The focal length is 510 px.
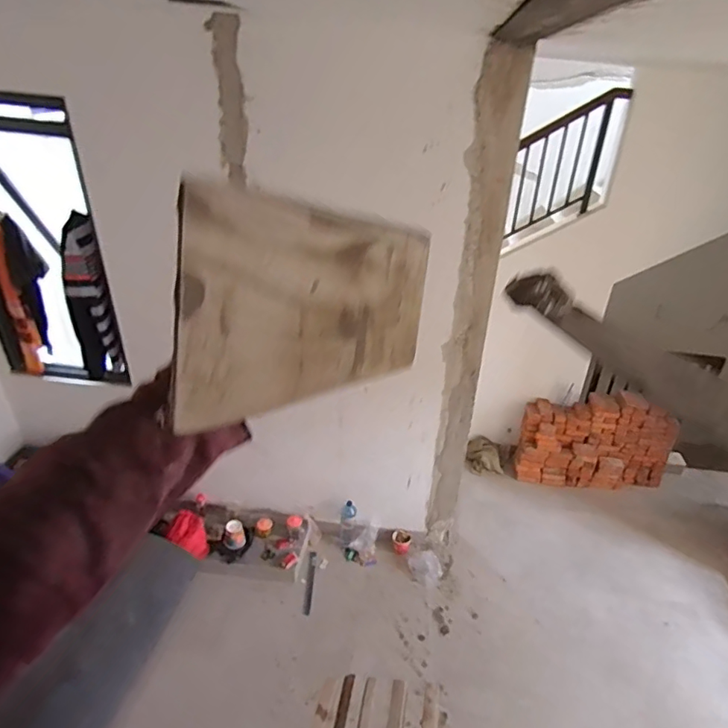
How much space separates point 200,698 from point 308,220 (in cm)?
247.4

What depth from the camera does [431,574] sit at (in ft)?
8.594

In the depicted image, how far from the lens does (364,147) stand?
1.981m

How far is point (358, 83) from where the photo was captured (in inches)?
73.64

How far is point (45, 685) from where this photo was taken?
180.6cm

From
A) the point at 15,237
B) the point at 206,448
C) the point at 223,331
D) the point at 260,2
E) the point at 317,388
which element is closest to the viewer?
the point at 223,331

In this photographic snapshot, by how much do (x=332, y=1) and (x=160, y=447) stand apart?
1.866 meters

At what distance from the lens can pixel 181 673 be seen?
7.238 ft

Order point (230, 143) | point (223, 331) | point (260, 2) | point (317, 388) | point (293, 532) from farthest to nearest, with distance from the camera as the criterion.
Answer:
point (293, 532) > point (230, 143) > point (260, 2) > point (317, 388) > point (223, 331)

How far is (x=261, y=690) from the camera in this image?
2157mm

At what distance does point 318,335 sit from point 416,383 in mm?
2146

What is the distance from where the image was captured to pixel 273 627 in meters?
2.393

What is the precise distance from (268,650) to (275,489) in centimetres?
80.5

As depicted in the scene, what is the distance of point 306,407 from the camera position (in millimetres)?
2579

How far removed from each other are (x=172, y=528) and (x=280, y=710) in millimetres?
1020

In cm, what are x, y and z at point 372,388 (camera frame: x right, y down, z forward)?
(4.5, 11.8, 241.9)

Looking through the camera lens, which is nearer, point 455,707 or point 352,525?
point 455,707

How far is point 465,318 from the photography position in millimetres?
2196

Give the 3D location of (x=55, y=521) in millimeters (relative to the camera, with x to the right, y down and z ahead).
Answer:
(-176, 91, 309)

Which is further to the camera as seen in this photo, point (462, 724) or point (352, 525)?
point (352, 525)

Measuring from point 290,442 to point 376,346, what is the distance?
2.419m

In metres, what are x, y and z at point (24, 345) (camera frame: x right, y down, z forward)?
(-1.561, -0.083, 2.519)

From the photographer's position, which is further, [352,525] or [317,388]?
[352,525]
